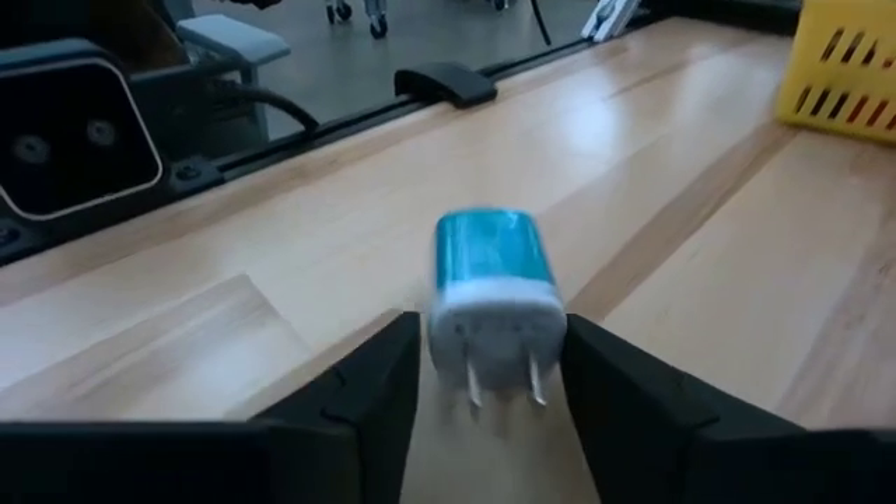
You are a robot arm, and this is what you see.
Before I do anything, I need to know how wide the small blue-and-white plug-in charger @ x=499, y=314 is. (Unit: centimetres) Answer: About 2.8 cm across.
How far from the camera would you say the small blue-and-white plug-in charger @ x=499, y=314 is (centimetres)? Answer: The small blue-and-white plug-in charger @ x=499, y=314 sits about 9.4 cm away.
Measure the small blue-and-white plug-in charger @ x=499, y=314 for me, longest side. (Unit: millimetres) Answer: About 44 mm, I think.
